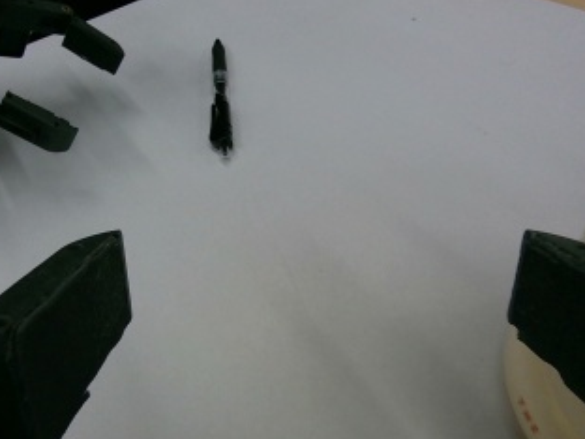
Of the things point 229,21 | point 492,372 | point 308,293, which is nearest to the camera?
point 492,372

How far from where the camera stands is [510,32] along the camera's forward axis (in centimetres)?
33.3

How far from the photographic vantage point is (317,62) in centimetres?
33.2

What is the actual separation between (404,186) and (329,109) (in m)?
0.09

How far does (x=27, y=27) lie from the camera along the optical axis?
0.872 feet

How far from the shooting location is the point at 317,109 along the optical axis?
296 millimetres

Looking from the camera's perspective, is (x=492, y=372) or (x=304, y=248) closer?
(x=492, y=372)

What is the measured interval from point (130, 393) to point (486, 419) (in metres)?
0.15

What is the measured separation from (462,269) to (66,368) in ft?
0.62

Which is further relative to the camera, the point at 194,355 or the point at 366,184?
the point at 366,184

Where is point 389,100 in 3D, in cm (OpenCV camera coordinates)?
(6.9, -8.6, 29.5)

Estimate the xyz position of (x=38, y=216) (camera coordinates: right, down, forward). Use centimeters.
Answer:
(-16.5, -0.2, 25.8)

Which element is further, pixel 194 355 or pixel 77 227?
pixel 77 227

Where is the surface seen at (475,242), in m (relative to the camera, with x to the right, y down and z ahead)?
(0.097, 0.012, 0.218)

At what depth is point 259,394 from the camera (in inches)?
7.12

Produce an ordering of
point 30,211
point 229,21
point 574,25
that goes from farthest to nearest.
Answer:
1. point 229,21
2. point 574,25
3. point 30,211

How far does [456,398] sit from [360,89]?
218 mm

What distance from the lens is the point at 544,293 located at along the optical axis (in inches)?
3.28

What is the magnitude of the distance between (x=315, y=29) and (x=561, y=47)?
0.20 meters

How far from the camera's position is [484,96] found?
0.944 feet

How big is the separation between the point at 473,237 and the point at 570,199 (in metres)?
0.06

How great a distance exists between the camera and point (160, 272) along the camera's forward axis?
22.3 cm

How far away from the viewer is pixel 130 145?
0.29m
